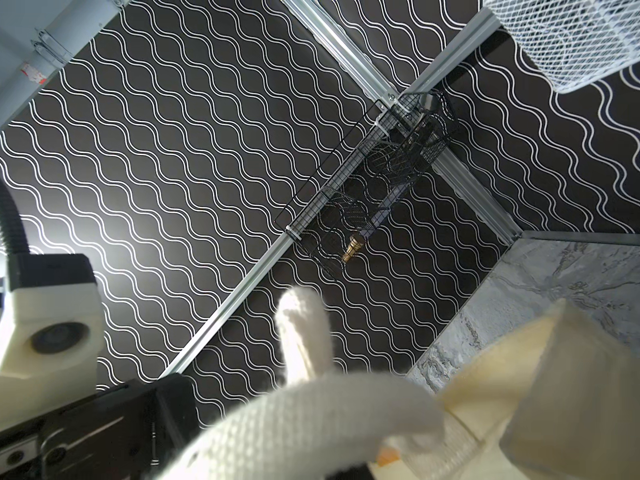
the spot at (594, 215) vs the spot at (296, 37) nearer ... spot at (594, 215)
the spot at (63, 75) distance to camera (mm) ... 511
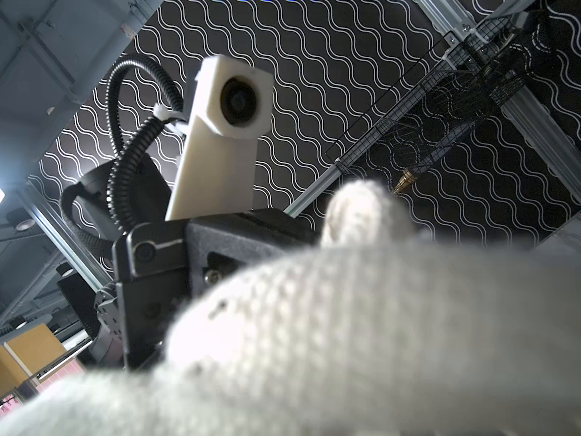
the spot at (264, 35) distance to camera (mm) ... 550
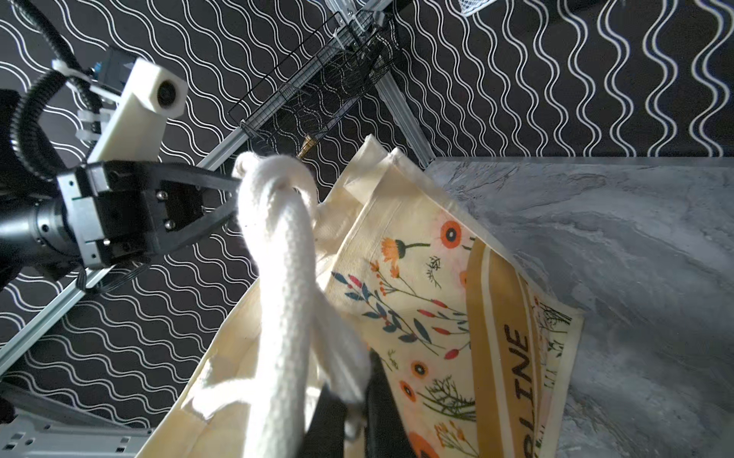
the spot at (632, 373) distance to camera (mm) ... 251
